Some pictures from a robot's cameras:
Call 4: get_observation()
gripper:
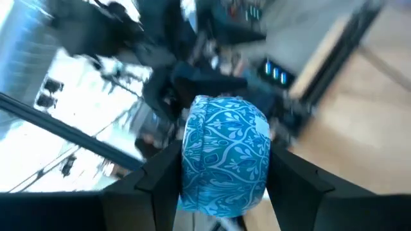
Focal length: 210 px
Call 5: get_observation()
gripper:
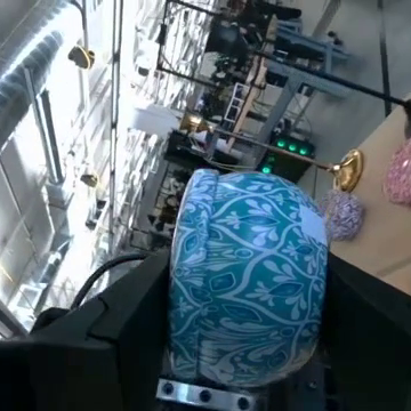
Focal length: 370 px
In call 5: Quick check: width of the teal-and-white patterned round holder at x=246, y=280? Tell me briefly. That'd be about 0.038 m.
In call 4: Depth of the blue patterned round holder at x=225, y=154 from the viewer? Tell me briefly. It's about 0.085 m away.
